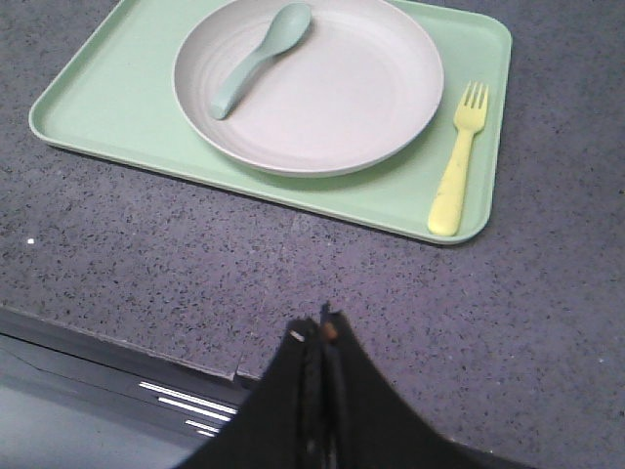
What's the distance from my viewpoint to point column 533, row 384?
0.297 m
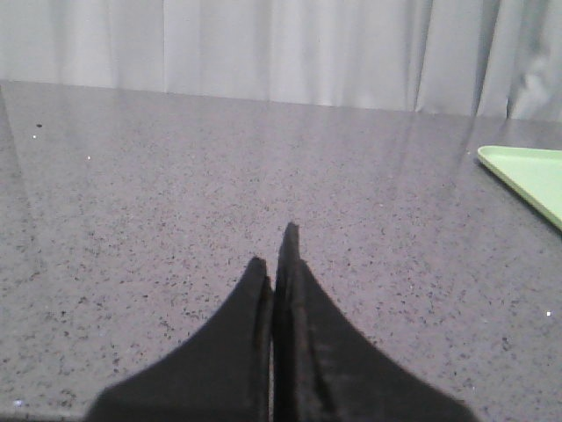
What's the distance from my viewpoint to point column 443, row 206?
0.397 m
